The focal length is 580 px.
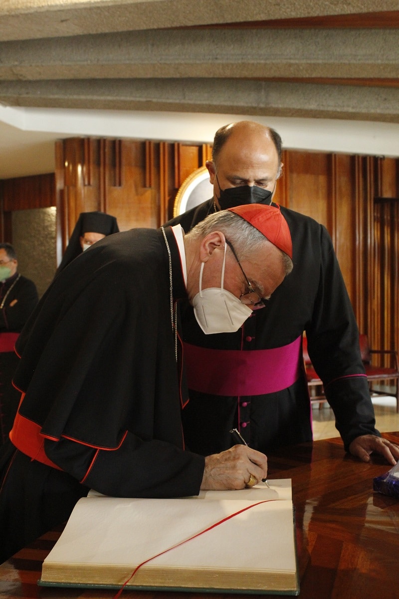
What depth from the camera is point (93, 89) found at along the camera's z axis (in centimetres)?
617

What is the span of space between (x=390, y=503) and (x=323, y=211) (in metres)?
7.08

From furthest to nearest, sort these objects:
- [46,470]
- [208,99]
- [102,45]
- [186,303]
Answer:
[208,99] → [102,45] → [186,303] → [46,470]

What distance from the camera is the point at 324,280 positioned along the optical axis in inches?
90.1

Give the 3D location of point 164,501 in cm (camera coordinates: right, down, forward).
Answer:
(-7, 42, 121)

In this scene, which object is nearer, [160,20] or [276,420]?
[276,420]

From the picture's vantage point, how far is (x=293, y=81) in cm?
611

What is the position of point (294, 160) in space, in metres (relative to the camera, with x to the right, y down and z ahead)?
(1.28, -1.89, 7.86)

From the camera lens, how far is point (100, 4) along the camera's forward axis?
4238mm

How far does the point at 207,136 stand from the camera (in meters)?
7.36

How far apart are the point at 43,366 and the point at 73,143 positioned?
21.2ft

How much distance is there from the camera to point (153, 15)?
4.32 metres

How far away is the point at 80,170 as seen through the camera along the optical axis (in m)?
7.29

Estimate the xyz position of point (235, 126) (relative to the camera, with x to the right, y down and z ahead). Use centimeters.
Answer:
(14, -69, 230)

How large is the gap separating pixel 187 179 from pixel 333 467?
20.0 feet

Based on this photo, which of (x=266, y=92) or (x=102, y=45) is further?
(x=266, y=92)

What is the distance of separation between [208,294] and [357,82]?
529cm

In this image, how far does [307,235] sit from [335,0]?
2557 mm

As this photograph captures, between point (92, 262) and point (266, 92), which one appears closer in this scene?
point (92, 262)

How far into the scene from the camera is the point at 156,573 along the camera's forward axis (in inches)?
35.8

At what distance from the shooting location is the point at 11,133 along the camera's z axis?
281 inches

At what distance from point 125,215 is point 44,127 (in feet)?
4.70

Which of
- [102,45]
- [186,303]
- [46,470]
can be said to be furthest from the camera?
[102,45]
